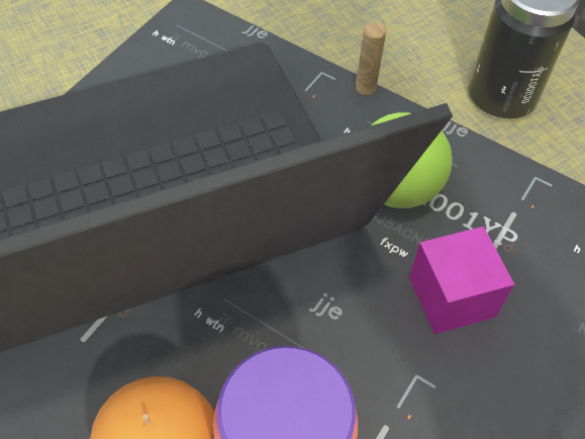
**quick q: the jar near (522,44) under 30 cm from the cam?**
no

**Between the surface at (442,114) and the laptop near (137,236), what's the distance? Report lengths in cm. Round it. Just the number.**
17

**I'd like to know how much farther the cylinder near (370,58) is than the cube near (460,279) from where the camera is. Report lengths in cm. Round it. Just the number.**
12

